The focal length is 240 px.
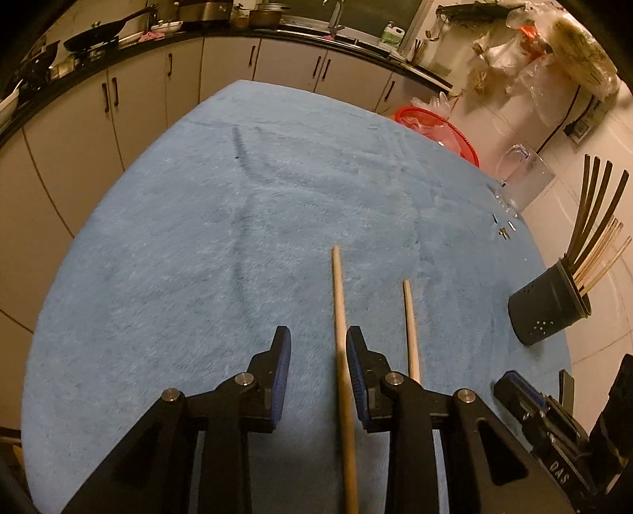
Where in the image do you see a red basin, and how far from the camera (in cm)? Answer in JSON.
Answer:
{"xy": [439, 131], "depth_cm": 53.0}

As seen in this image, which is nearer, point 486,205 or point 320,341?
point 320,341

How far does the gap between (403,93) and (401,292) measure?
1357mm

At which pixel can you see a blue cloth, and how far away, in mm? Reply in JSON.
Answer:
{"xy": [221, 221], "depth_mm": 174}

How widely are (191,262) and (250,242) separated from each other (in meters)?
0.04

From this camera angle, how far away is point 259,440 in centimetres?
10.8

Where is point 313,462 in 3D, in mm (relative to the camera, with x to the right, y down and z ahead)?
(-1, 110, 108)

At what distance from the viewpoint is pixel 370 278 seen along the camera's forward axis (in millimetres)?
186

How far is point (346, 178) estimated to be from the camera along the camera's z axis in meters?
0.24

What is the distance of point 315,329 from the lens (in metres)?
0.15

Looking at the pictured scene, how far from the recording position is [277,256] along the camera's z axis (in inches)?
6.79

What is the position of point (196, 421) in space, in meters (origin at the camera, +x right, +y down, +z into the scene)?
(-0.040, 0.051, 0.063)

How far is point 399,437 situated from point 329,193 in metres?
0.21

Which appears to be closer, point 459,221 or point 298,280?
point 298,280

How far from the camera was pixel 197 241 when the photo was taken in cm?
16.0

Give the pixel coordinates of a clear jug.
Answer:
(525,177)

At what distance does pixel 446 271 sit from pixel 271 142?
0.767 feet

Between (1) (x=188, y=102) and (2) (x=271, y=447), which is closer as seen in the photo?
(2) (x=271, y=447)

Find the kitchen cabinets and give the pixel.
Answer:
(131, 99)

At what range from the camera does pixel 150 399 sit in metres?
0.10

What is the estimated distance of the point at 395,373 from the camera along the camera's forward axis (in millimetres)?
82
